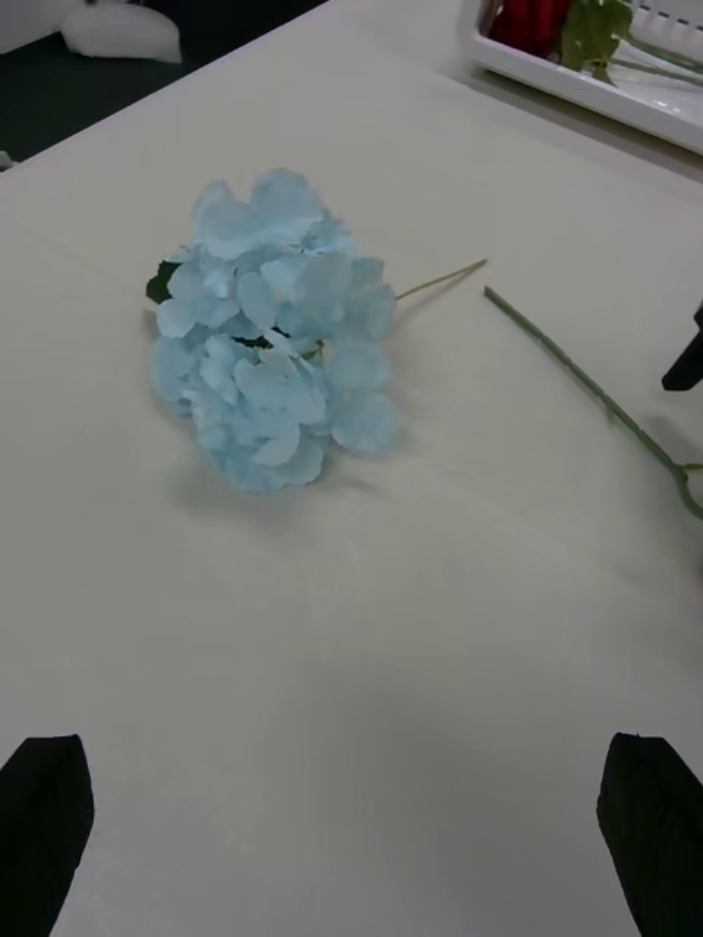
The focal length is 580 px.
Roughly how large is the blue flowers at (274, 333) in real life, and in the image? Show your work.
Real size ≈ 17.3 cm
Opposite edges: (274, 170), (274, 491)
Apparent size = 491 - 170 = 321 px
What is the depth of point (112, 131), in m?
0.505
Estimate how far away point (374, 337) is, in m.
0.313
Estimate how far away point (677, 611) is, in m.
0.331
